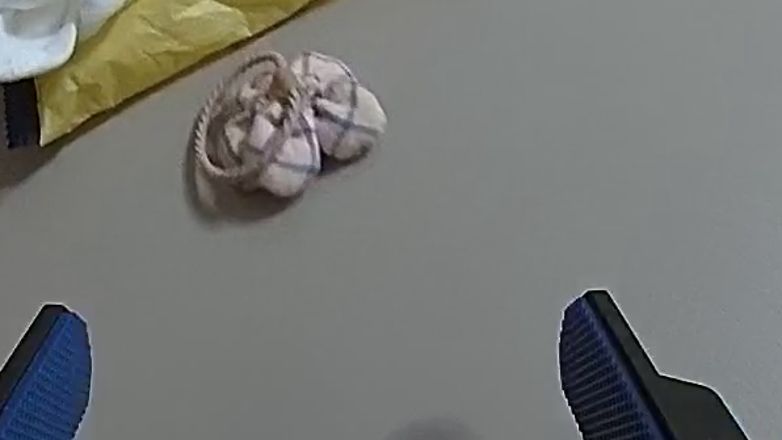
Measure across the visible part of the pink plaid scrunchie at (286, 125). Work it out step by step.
Physical size ≈ 4.4 cm
Opposite edges: (195, 173), (356, 79)
Size in the image = √((356 − 195)² + (173 − 79)²) = 186 px
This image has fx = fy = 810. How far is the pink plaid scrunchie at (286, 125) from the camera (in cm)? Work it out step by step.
Depth = focal length × physical size / size in the image = 810 × 4.4 / 186 = 19.2 cm
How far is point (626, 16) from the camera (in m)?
0.195
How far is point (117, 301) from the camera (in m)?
0.176
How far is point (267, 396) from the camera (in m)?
0.154
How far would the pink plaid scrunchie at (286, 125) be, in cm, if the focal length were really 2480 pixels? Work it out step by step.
Depth = focal length × physical size / size in the image = 2480 × 4.4 / 186 = 58.7 cm
